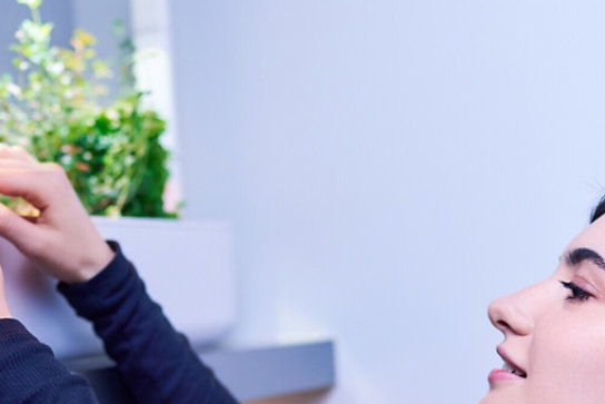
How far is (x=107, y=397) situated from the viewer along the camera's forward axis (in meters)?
0.87

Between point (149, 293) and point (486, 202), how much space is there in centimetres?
37

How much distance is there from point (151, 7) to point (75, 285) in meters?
0.43

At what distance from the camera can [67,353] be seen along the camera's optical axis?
89cm

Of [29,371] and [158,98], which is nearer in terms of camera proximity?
[29,371]

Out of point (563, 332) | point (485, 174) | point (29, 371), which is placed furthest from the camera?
point (485, 174)

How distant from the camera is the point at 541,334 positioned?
768 millimetres

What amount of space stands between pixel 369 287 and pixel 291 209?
0.13 m

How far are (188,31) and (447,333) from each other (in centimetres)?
47

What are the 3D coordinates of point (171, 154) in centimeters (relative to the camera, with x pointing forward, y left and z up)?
(113, 13, 5)

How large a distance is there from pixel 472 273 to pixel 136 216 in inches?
13.5

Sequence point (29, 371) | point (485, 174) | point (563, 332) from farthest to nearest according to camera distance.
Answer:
1. point (485, 174)
2. point (563, 332)
3. point (29, 371)

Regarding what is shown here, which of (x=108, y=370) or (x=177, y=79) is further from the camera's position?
(x=177, y=79)

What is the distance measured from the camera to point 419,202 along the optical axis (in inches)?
46.6

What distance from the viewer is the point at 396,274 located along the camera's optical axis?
1196 mm

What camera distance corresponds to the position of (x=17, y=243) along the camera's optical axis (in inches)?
31.2

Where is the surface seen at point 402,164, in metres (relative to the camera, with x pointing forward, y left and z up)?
(1.20, -0.10, 0.04)

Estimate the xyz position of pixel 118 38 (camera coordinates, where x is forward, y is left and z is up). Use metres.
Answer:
(1.34, 0.22, 0.20)

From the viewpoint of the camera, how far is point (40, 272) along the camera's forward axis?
85 centimetres

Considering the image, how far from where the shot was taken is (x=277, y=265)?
126 cm

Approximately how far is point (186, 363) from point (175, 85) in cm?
40

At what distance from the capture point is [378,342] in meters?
1.20

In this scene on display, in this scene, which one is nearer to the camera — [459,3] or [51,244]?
[51,244]
